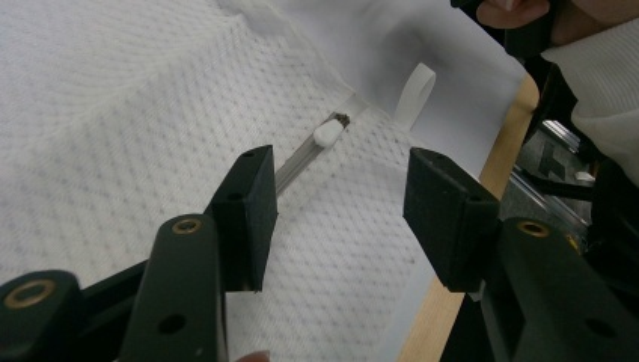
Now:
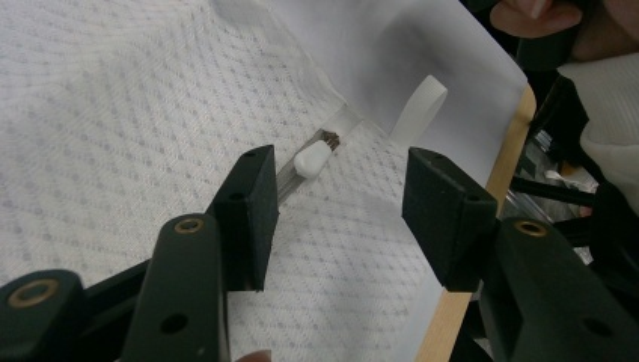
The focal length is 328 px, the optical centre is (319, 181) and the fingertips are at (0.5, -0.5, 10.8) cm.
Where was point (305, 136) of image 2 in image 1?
[322, 117]
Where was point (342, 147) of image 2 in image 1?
[352, 125]
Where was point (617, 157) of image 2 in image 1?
[602, 127]
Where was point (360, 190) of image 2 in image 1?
[368, 158]
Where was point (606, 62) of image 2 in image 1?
[581, 44]
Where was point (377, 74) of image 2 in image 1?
[382, 70]
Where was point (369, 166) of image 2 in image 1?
[376, 140]
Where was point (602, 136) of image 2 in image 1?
[587, 111]
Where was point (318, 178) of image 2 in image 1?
[333, 148]
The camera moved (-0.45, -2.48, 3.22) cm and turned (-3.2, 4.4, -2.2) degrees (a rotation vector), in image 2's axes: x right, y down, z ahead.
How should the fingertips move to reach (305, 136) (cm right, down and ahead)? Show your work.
Same point in image 1: (322, 117)
Lens distortion: small
Corrected for the turn = (322, 117) rotated by (3.2, -4.4, 2.2) degrees = (300, 97)
Disparity in y = 97 - 136 = -39 px
Pixels from centre = 97 - 181 = -84 px
Depth = (focal length * move down - pixels from centre * move ahead) / disparity = (328 * (-2.48) - (-84) * 3.22) / (-39) = (-813.44 - (-270.48)) / (-39) = -542.96 / (-39) = 13.9 cm
Right of the camera = (x - centre x) * depth / focal length = (305 - 319) * 13.9 / 328 = -0.6 cm
Down from the camera = (y - centre y) * depth / focal length = (136 - 181) * 13.9 / 328 = -1.9 cm
Offset = (right, down, depth) - fingertips = (-0.6, -1.9, 13.9) - (0.5, -0.5, 10.8) = (-1.1, -1.4, 3.1) cm
Between the fingers? no
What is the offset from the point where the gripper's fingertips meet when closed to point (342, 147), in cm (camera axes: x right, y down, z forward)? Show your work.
Same point in image 1: (352, 125)
Lens distortion: small
Corrected for the turn = (352, 125) rotated by (3.2, -4.4, 2.2) degrees = (329, 107)
Disparity in y = 107 - 147 = -40 px
Pixels from centre = 107 - 181 = -74 px
Depth = (focal length * move down - pixels from centre * move ahead) / disparity = (328 * (-2.48) - (-74) * 3.22) / (-40) = (-813.44 - (-238.28)) / (-40) = -575.16 / (-40) = 14.4 cm
Right of the camera = (x - centre x) * depth / focal length = (342 - 319) * 14.4 / 328 = 1.0 cm
Down from the camera = (y - centre y) * depth / focal length = (147 - 181) * 14.4 / 328 = -1.5 cm
Offset = (right, down, depth) - fingertips = (1.0, -1.5, 14.4) - (0.5, -0.5, 10.8) = (0.5, -1.0, 3.6) cm
Between the fingers? no
